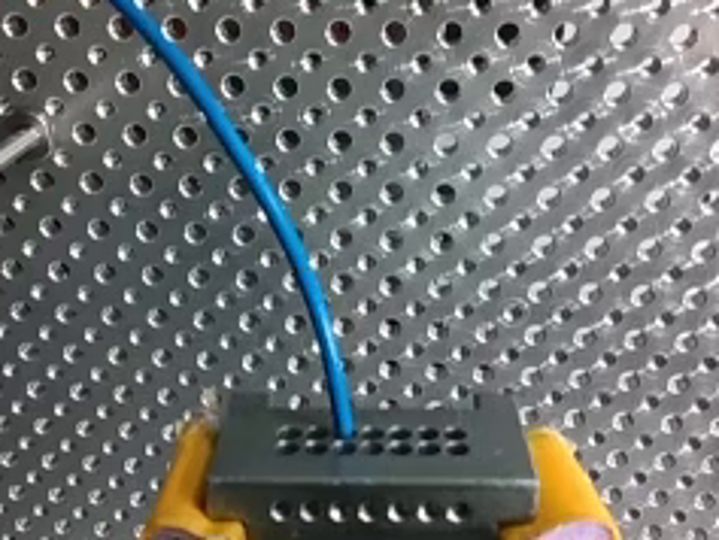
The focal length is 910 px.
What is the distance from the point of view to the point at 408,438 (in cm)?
12.7

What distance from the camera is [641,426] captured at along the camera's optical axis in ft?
1.274

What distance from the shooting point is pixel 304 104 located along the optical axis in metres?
0.345

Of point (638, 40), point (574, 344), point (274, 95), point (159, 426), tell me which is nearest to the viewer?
point (638, 40)

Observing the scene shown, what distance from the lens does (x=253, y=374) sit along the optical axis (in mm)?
398

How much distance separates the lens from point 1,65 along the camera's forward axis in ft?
1.150

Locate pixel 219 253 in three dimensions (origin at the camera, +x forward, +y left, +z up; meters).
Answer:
(0.378, 0.058, 0.007)

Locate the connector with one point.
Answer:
[368,459]

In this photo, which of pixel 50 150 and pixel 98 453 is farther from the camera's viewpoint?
pixel 98 453

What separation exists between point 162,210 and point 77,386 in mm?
100

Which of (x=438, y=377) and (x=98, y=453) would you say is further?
(x=98, y=453)

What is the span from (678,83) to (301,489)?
25.9cm

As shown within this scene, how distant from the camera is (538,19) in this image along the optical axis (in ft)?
1.063

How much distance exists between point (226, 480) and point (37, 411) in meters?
0.327

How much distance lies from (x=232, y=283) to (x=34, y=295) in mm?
87

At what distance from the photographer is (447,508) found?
121mm

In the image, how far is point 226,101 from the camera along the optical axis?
0.348 meters

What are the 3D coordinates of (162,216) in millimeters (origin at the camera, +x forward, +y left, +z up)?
(370, 80, 21)
